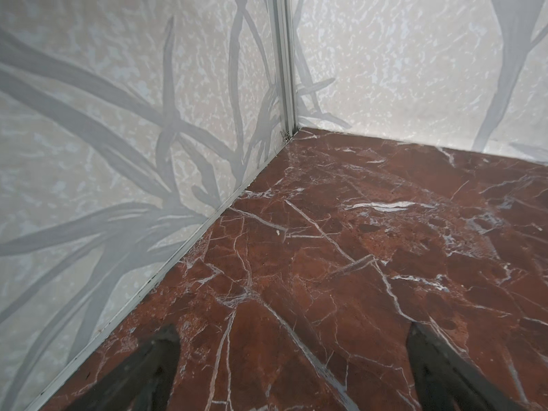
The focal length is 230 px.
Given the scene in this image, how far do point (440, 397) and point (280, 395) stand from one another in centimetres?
15.4

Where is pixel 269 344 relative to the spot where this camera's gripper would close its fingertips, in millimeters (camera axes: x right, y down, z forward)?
(-11, 73, 127)

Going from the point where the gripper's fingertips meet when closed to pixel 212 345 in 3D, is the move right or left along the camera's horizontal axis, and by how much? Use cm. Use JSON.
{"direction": "left", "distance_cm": 6.5}

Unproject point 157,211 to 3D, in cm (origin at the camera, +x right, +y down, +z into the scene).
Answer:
(-16.4, 0.8, 34.3)

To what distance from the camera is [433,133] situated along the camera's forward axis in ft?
1.412

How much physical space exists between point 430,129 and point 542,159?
184mm

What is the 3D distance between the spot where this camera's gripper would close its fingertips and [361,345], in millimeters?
151

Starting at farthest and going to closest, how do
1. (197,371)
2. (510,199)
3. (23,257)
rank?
(510,199) → (23,257) → (197,371)

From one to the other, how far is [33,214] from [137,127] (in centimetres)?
12.9

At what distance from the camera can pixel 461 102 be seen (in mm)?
381

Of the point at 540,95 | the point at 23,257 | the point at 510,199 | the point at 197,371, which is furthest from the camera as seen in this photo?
the point at 540,95

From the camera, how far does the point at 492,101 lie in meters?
0.358

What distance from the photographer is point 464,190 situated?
0.319 metres

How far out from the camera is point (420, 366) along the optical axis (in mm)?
80

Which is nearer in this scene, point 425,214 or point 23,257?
point 23,257

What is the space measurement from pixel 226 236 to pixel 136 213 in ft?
0.390

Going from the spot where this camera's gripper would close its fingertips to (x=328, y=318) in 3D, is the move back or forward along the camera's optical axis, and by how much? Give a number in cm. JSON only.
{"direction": "forward", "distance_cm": 13.3}

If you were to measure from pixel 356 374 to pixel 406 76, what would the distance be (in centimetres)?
44.8

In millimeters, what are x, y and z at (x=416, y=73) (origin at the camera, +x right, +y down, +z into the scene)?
(257, -221, 392)

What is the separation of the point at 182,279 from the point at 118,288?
10.2 centimetres

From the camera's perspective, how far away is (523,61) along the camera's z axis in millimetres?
315

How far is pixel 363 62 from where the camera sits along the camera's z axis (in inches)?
16.77

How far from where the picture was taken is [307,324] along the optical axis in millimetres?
226

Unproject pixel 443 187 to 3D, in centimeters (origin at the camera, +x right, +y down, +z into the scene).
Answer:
(25.8, -2.6, 33.0)

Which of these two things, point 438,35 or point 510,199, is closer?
point 510,199

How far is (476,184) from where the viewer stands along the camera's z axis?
32.2cm

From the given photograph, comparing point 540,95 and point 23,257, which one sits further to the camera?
point 540,95
